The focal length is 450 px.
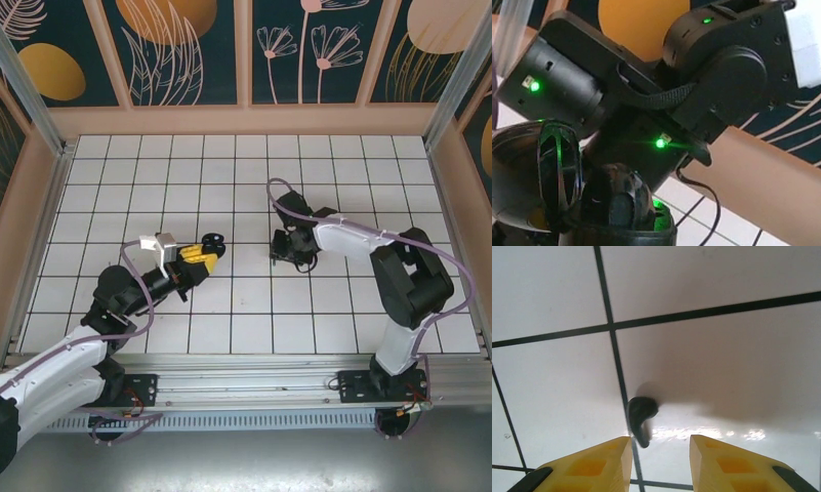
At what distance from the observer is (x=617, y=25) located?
830mm

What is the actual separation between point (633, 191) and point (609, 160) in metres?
0.205

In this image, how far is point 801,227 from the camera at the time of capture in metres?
0.767

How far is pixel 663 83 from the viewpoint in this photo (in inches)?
11.00

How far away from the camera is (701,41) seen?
24.8 centimetres

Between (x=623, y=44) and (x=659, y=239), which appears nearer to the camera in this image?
(x=659, y=239)

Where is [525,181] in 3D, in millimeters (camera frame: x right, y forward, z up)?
(-22, 74, -10)

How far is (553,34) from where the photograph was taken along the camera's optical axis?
0.809ft

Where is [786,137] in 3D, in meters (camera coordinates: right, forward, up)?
(0.208, 0.754, -0.024)

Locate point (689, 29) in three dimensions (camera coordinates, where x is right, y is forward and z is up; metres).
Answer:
(0.019, 0.271, 0.056)

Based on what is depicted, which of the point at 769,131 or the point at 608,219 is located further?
the point at 769,131

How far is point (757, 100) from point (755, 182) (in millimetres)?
552

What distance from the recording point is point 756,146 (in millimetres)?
773

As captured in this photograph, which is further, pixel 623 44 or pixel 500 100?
pixel 623 44

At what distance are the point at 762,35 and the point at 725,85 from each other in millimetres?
35

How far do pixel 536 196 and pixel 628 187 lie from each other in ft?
0.051

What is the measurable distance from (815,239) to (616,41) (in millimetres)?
486

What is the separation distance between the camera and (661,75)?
11.60 inches

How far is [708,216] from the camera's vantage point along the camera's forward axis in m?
0.686

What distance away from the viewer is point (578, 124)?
0.258 meters

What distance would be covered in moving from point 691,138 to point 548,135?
198 mm

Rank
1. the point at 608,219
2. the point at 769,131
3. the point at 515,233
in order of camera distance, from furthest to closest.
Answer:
the point at 769,131, the point at 515,233, the point at 608,219

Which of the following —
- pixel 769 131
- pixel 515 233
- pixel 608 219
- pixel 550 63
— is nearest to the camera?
pixel 608 219
